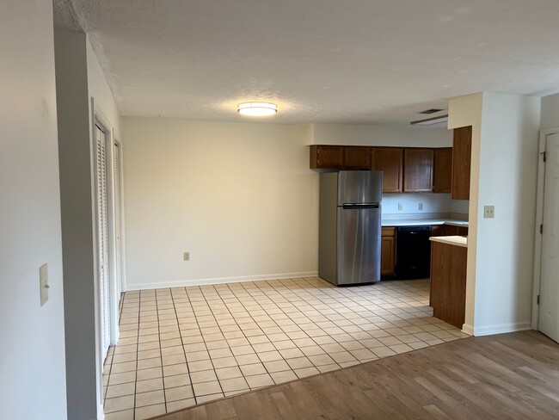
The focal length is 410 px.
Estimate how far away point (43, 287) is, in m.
1.272
